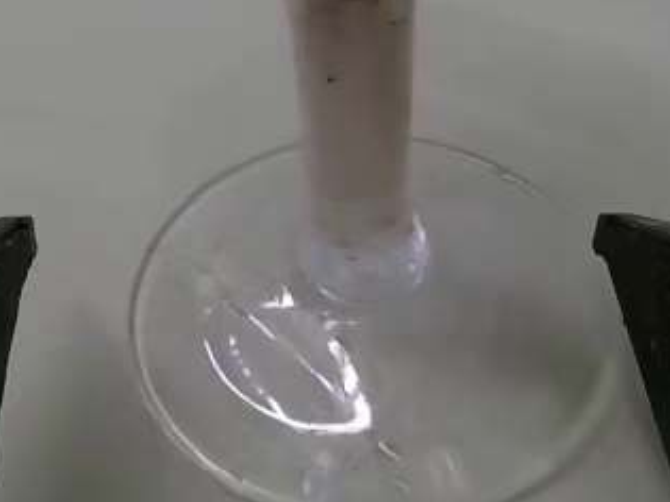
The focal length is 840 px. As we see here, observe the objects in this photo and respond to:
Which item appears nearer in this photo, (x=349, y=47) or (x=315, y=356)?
(x=349, y=47)

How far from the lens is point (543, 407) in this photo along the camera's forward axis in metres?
0.113

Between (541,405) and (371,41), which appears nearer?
(371,41)

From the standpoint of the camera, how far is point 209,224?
0.136 m

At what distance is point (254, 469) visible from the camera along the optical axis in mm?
108

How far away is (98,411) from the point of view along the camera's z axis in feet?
0.372

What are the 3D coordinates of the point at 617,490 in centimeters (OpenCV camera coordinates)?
(3.2, 2.7, 10.5)

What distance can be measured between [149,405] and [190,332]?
0.013 meters

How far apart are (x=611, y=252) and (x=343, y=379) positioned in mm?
38

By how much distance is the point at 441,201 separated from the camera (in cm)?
13.6

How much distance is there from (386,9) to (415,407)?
0.180 feet

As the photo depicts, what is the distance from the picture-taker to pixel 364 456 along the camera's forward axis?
0.109 m

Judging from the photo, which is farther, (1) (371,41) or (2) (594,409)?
(2) (594,409)

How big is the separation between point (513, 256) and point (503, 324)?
1.2 centimetres

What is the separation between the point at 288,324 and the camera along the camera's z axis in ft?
0.400

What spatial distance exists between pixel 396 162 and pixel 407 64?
0.042 ft

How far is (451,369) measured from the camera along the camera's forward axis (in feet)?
0.383

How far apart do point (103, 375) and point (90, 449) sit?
1.1cm

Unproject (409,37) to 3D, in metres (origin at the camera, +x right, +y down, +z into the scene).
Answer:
(0.008, -0.022, 0.086)

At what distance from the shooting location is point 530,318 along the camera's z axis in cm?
12.1

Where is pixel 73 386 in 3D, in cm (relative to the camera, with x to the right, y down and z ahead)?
(-3.6, 1.9, 11.6)
